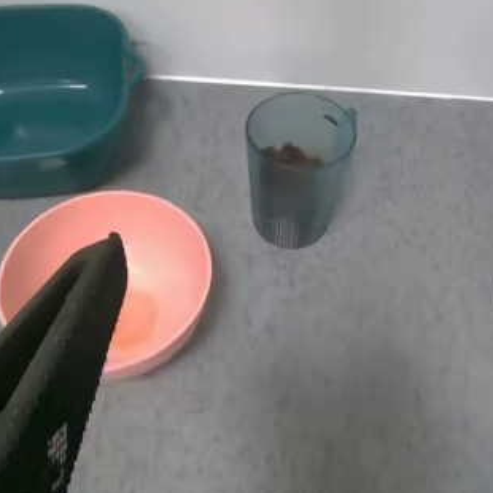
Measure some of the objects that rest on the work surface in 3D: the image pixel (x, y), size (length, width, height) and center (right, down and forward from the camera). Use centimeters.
1. transparent gray cup: [301, 145]; [8.3, 8.0, 10.5]; [4.4, -5.6, 43.9] cm

